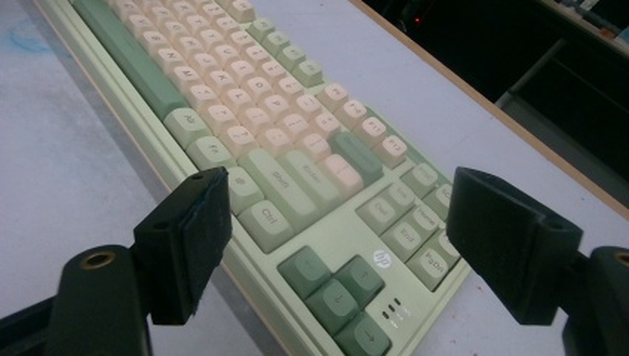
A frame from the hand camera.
Question: The keyboard and the darker green space bar: which of them is farther from the lens?
Answer: darker green space bar

Question: Let's figure out how wide the Ctrl key located at (263, 220) is. In centimeters, please.
Answer: 1.7

